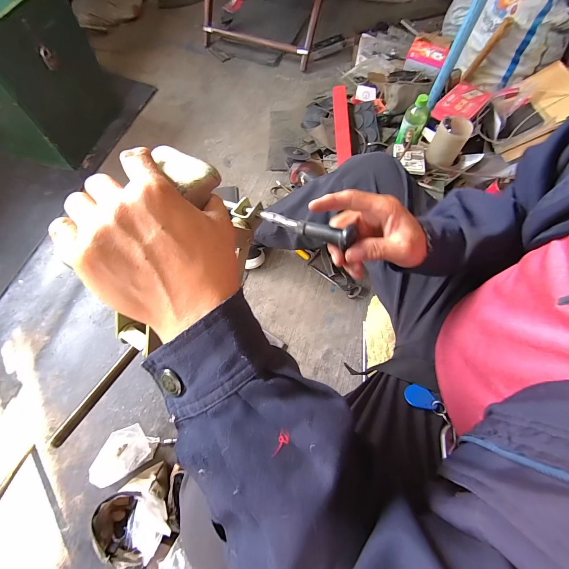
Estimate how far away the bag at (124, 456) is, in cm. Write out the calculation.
Opposite edges: (92, 484), (159, 438)
Physical size ~ 17.8 cm
Apparent size = sqrt((159 - 92)**2 + (484 - 438)**2) = 81 px
Focal length ~ 280 px
Depth = focal length * physical size / apparent size = 280 * 17.8 / 81 = 61.5 cm
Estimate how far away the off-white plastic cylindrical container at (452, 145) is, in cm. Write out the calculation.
Opposite edges: (463, 117), (431, 167)
Physical size ~ 15.6 cm
Apparent size = sqrt((463 - 431)**2 + (167 - 117)**2) = 59 px
Depth = focal length * physical size / apparent size = 280 * 15.6 / 59 = 74.0 cm
